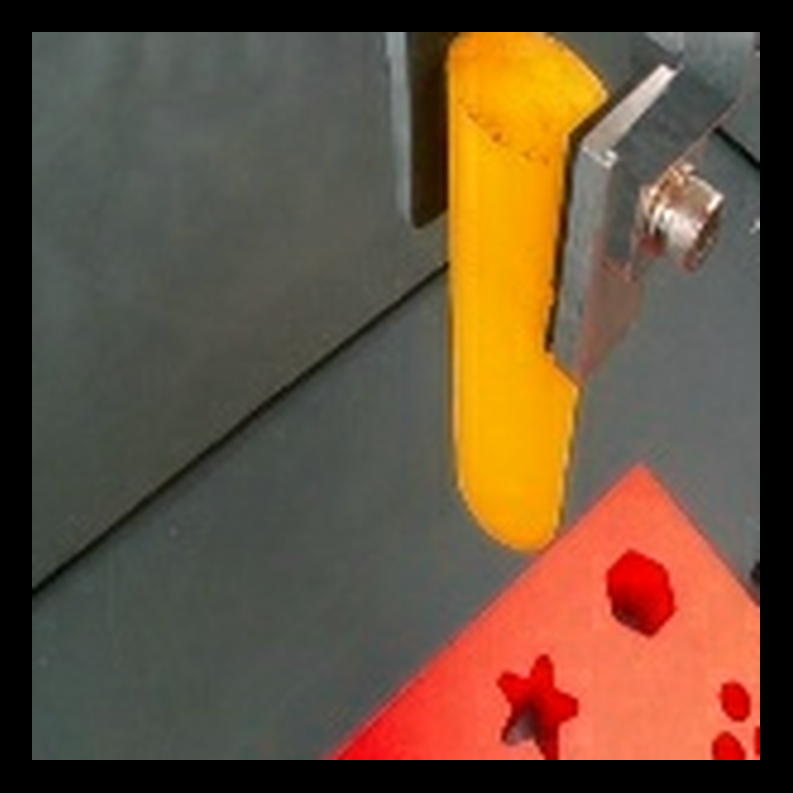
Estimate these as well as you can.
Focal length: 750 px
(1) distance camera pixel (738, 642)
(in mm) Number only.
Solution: 345
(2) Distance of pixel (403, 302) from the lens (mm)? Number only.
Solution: 512
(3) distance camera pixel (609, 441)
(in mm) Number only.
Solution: 458
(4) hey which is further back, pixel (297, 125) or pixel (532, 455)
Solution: pixel (297, 125)
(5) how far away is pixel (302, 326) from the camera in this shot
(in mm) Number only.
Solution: 474
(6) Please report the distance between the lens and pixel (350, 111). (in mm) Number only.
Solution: 477
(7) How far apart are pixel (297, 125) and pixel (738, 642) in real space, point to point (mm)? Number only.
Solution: 329
